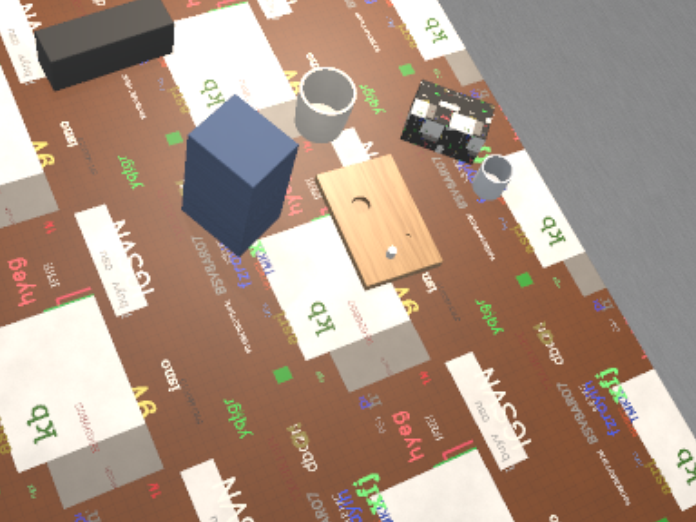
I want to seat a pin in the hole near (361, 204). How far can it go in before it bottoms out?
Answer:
1 cm
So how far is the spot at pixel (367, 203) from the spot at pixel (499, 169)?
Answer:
16 cm
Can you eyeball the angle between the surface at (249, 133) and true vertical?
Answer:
90°
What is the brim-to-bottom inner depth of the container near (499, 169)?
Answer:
4 cm
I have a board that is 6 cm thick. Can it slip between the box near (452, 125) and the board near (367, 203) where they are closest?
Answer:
Nope
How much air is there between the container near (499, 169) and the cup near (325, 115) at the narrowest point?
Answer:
16 cm
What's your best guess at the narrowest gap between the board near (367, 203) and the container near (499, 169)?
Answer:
8 cm
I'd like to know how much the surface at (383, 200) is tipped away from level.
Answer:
0°
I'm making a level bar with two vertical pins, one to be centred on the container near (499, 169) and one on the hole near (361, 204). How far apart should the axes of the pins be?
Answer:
16 cm
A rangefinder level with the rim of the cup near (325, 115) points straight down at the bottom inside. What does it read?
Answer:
6 cm
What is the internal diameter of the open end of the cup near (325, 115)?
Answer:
6 cm
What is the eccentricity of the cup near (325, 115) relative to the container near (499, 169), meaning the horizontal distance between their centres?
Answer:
21 cm
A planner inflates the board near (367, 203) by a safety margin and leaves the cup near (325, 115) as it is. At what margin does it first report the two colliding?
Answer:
4 cm
